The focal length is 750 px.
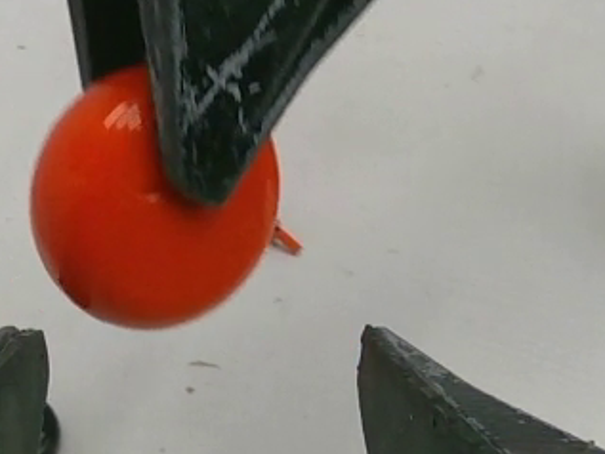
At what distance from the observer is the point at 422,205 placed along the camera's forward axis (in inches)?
18.22

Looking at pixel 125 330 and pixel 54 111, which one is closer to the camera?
pixel 125 330

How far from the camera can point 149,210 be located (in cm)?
12.3

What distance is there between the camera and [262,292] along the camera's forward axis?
0.422 meters

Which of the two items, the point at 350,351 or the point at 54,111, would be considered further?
the point at 54,111

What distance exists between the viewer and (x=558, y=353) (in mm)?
395

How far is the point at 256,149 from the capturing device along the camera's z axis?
0.129 m

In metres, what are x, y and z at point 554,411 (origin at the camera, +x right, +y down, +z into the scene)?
(0.119, 0.088, 0.373)

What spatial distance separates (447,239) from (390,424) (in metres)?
0.327

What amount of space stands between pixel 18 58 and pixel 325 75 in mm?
247

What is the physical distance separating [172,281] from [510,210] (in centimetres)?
36.1

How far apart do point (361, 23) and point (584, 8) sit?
162 mm

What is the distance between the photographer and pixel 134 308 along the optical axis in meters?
0.129

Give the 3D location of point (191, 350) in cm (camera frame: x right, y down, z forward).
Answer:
(-6.0, 6.6, 39.7)

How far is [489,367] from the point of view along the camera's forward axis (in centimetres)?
39.0

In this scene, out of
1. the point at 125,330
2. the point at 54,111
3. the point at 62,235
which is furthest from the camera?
the point at 54,111

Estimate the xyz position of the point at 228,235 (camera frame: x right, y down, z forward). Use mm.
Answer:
(-13, 2, 132)

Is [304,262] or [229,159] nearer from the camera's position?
[229,159]

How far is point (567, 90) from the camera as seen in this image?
529 millimetres

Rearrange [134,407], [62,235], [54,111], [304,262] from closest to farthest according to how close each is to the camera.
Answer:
1. [62,235]
2. [134,407]
3. [304,262]
4. [54,111]

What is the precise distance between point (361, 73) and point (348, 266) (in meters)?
0.176

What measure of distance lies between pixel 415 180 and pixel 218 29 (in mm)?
369

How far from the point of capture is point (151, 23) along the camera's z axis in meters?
0.113
